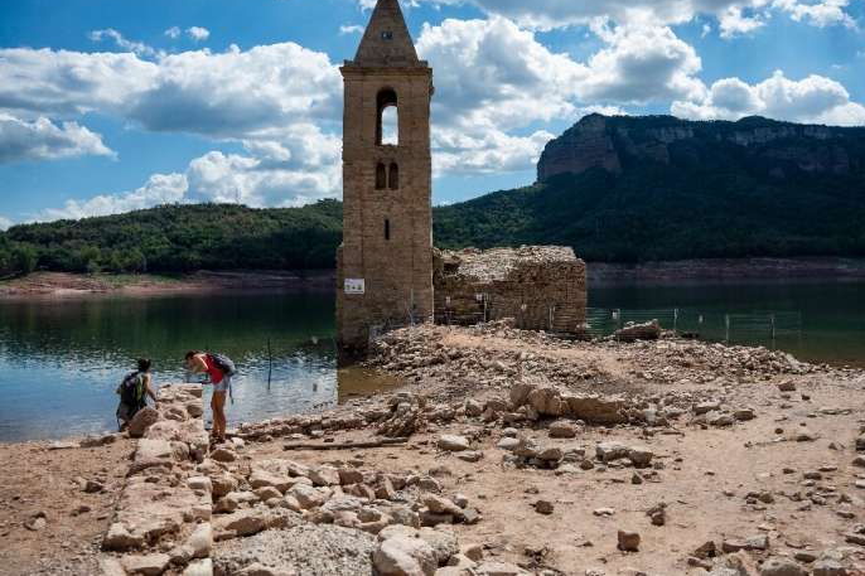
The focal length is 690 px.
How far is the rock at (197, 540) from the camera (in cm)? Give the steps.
Edges: (199, 524), (199, 558)
Actual size ≈ 24.2 cm
Size in the image = 558 - 524 = 34 px
Distance from the camera = focal length * actual size / size in the image = 690 * 24.2 / 34 = 491.1 cm
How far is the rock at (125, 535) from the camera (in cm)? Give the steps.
Edges: (103, 537), (143, 537)
Actual size ≈ 27.8 cm
Size in the image = 143 - 103 = 40 px
Distance from the camera = focal length * actual size / size in the image = 690 * 27.8 / 40 = 479.6 cm
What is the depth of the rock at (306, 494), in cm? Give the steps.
Edges: (293, 484), (319, 506)
Actual size ≈ 32.3 cm
Size in the image = sqrt((319 - 293)^2 + (506 - 484)^2) = 34 px
Distance from the camera = focal length * actual size / size in the image = 690 * 32.3 / 34 = 655.5 cm
